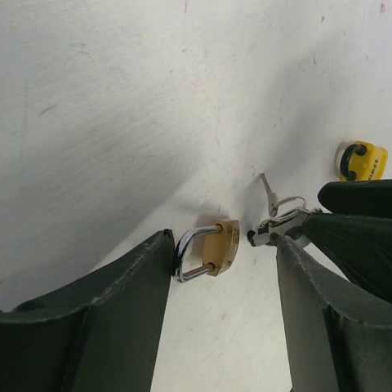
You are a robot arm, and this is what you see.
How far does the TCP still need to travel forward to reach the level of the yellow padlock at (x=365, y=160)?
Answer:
16.2 centimeters
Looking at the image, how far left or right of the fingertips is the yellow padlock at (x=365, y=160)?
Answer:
right by 12.7 centimeters
